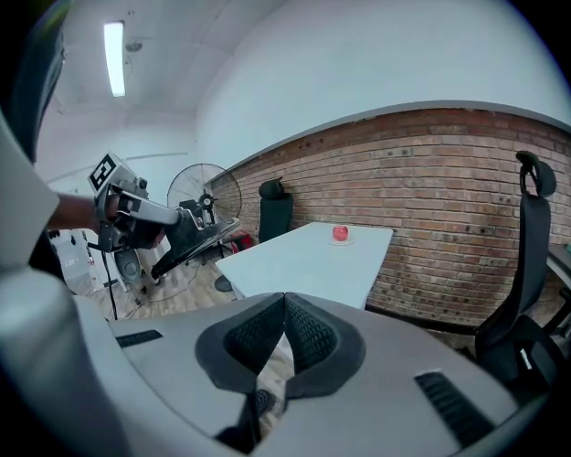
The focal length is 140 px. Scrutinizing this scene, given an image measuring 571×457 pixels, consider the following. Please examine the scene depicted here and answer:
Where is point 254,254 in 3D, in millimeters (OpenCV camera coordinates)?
(-152, 128, 662)

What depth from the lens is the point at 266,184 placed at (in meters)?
1.25

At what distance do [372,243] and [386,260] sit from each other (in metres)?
0.36

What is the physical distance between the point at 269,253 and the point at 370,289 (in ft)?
1.47

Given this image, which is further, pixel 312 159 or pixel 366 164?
pixel 312 159

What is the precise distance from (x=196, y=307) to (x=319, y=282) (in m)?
1.54

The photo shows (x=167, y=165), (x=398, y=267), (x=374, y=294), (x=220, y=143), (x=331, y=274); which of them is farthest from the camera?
(x=167, y=165)

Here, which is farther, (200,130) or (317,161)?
(200,130)

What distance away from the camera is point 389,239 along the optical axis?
601 mm

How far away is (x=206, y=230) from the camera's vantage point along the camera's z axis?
7.66 inches

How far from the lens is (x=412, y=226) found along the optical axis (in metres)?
0.65

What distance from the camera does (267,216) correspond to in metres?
1.33

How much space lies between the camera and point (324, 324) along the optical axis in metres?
0.07

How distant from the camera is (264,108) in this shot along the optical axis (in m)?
1.02

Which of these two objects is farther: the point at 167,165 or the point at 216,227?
the point at 167,165

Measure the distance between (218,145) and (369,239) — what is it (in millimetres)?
2239

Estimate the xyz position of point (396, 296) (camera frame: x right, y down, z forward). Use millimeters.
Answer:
(800, 489, 784)

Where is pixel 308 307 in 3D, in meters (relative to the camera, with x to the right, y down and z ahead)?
(0.016, 0.055, 0.089)

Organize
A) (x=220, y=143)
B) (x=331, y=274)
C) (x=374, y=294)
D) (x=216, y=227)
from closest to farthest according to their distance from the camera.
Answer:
(x=216, y=227)
(x=331, y=274)
(x=374, y=294)
(x=220, y=143)

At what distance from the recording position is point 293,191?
1.22 meters

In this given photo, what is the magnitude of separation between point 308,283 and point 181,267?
2.82 metres

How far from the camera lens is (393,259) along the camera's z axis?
769 mm

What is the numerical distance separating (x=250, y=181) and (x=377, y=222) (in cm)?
144.0
